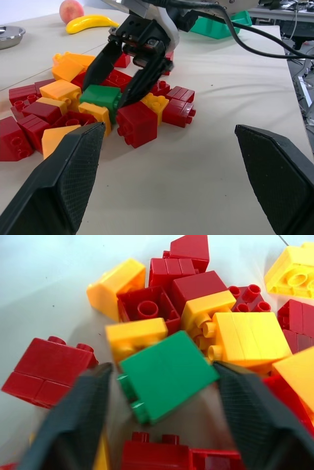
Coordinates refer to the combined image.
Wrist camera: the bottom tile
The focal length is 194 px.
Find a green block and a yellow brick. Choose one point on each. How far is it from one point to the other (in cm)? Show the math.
Green block: pixel (167, 374), depth ≈ 8.8 cm
Yellow brick: pixel (134, 335), depth ≈ 9.8 cm
Gap across the image ≈ 2.4 cm
Depth gap = 9.8 - 8.8 = 1.0 cm
Total distance = √(gap across the image² + depth gap²) = √(2.4² + 1.0²) = 2.6 cm
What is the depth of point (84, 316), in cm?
13.8
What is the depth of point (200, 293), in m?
0.12
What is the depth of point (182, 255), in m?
0.14
